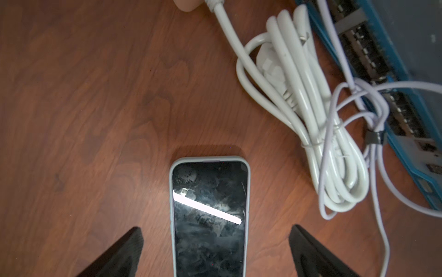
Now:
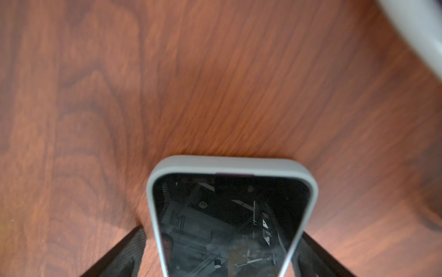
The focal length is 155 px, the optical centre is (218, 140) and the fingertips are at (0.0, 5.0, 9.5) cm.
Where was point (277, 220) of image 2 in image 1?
[235, 187]
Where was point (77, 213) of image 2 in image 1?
[118, 205]
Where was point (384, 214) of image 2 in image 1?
[293, 186]
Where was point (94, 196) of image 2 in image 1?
[132, 189]
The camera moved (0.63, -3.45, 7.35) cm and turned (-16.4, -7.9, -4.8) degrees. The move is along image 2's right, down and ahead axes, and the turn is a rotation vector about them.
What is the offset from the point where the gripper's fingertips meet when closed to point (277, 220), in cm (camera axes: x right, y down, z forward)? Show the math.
Match in image 1: (235, 187)
Lens distortion: small
Corrected for the turn = (235, 187) rotated by (16.4, 7.9, 4.8) degrees = (254, 144)
Disparity in y = 144 - 220 = -76 px
Pixels from centre = 144 - 140 = 4 px
Depth = (focal length * move down - pixels from centre * move ahead) / disparity = (155 * (-3.45) - 4 * 7.35) / (-76) = (-534.75 - 29.4) / (-76) = -564.15 / (-76) = 7.4 cm
Right of the camera ≈ 2.9 cm
Down from the camera ≈ 3.6 cm
Offset = (right, down, depth) - fingertips = (2.9, 3.6, 7.4) - (0.0, 5.0, 9.5) = (2.9, -1.4, -2.1) cm
Would the fingertips close on that exact spot? no
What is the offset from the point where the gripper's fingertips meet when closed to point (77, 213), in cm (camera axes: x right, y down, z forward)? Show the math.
Match in image 1: (118, 205)
Lens distortion: small
Corrected for the turn = (118, 205) rotated by (16.4, 7.9, 4.8) degrees = (148, 148)
Disparity in x = 148 - 77 = 71 px
Pixels from centre = 148 - 218 = -70 px
Depth = (focal length * move right - pixels from centre * move ahead) / disparity = (155 * 0.63 - (-70) * 7.35) / 71 = (97.65 - (-514.5)) / 71 = 612.15 / 71 = 8.6 cm
Right of the camera ≈ -7.8 cm
Down from the camera ≈ 3.8 cm
Offset = (right, down, depth) - fingertips = (-7.8, 3.8, 8.6) - (0.0, 5.0, 9.5) = (-7.8, -1.2, -0.9) cm
Would the fingertips close on that exact spot? no
